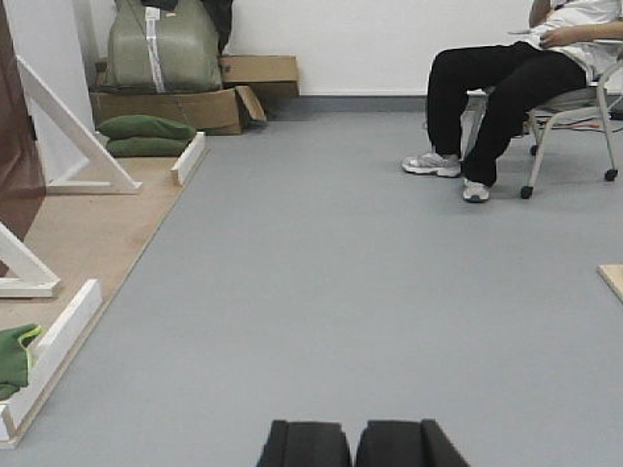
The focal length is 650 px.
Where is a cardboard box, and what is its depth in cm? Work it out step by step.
Pixel: (269, 75)
Opposite edges: (259, 56), (259, 96)
Size in pixels = 96 - 56 = 40 px
Real size ≈ 23.1 cm
Distance = focal length × real size / size in pixels = 650 × 23.1 / 40 = 375.4 cm
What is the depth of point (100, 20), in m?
4.021
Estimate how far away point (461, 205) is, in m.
2.803
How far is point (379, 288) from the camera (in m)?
2.122
